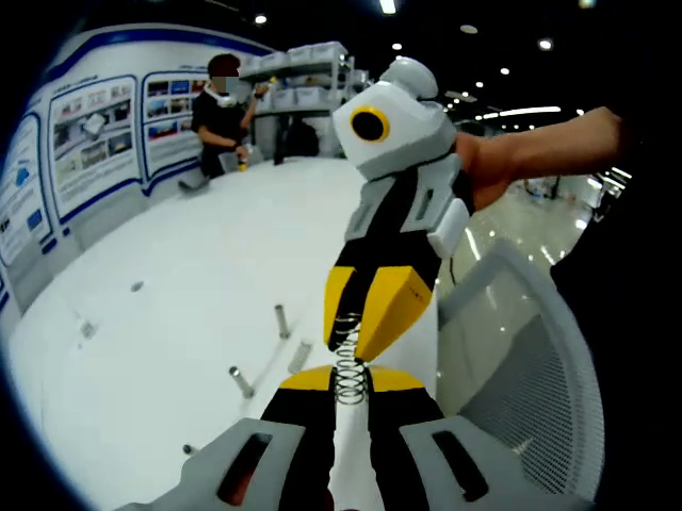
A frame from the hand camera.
Between point (x=475, y=91) and point (x=239, y=349), the one that comes first in depth is point (x=239, y=349).
Looking at point (x=528, y=350) and point (x=296, y=83), what sits nearer the lens is point (x=528, y=350).
The camera's distance to point (x=340, y=70) comes out to 7ft.
